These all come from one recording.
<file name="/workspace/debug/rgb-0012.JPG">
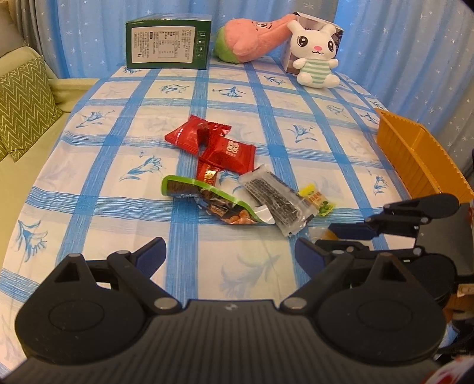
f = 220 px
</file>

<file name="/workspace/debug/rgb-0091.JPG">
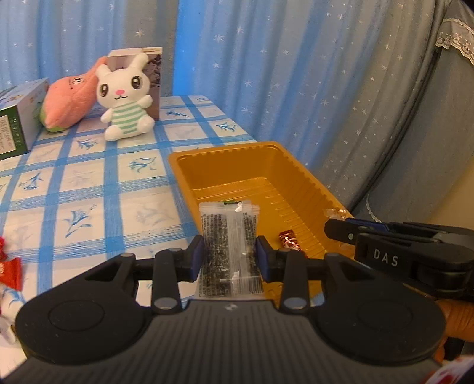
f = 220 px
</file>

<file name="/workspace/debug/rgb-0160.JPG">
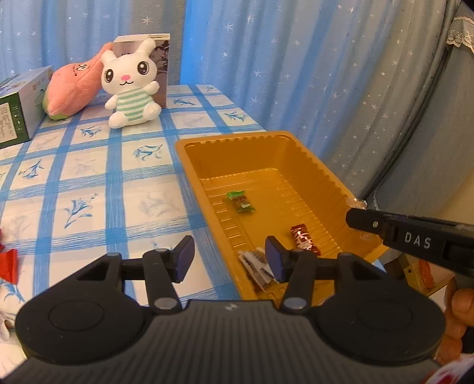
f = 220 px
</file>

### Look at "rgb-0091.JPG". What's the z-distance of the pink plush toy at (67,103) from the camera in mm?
About 389 mm.

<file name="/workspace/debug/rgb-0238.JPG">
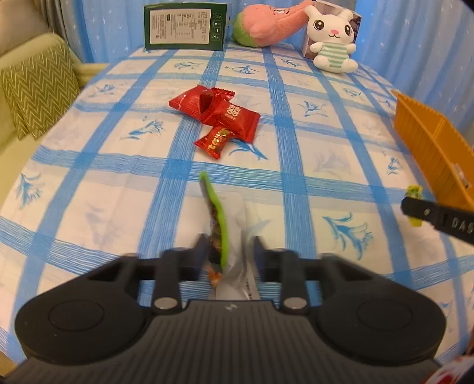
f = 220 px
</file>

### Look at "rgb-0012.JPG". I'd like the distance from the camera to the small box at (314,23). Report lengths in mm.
Its depth is about 433 mm.

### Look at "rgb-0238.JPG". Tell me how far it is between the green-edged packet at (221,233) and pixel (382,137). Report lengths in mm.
That's roughly 327 mm.

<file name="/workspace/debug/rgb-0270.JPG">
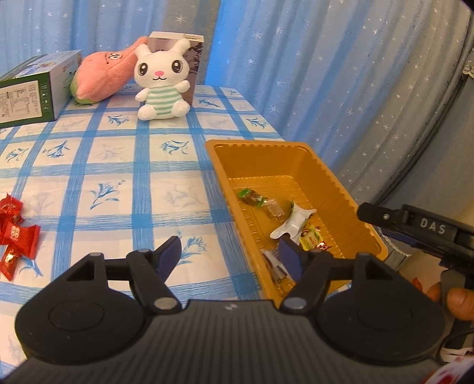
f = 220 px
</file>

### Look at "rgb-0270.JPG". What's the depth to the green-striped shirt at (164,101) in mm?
It's 430 mm away.

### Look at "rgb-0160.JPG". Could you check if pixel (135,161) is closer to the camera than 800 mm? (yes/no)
yes

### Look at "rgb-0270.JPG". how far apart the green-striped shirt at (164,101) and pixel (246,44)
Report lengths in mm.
Roughly 416 mm.

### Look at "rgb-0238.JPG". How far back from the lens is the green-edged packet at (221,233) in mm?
Around 145 mm.

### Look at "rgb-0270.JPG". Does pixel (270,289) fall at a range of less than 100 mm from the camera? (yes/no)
no

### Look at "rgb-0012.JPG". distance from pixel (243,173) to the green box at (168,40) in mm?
It's about 380 mm.

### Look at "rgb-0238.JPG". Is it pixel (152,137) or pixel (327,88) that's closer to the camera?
It's pixel (152,137).

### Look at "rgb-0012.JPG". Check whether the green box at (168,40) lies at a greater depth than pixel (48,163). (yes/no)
yes

